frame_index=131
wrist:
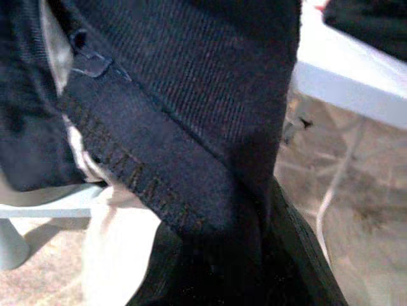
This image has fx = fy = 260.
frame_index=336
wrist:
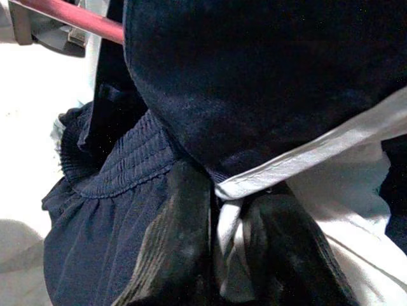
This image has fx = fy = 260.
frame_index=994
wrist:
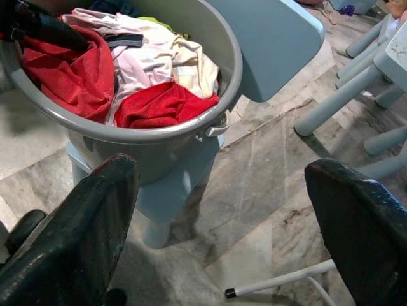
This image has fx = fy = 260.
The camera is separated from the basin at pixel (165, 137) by 31.5cm.
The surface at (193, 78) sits 40.5cm from the camera.
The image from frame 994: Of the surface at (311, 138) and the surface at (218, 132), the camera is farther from the surface at (311, 138).
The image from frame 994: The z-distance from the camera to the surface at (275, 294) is 86.7cm.
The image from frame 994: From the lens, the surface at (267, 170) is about 106.9cm away.
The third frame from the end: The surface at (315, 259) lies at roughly 6.1cm from the camera.
